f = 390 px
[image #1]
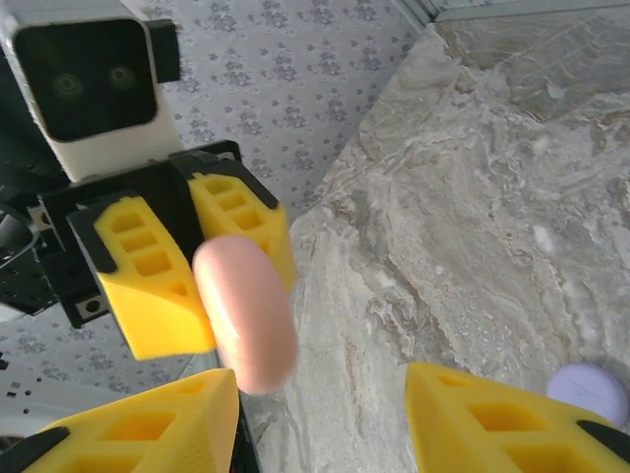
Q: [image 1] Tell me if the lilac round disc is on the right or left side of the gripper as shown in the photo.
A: right
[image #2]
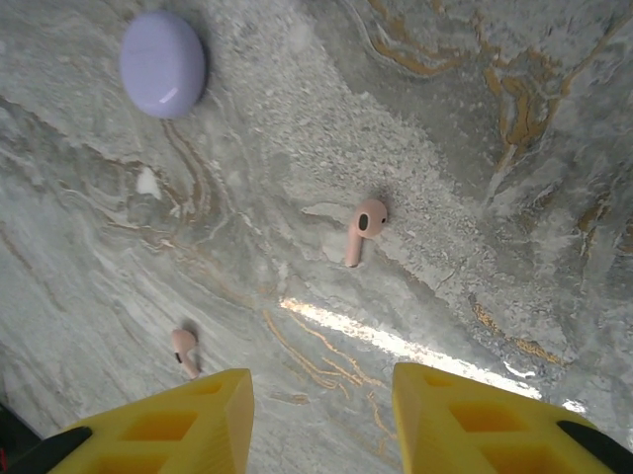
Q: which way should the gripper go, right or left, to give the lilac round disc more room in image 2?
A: right
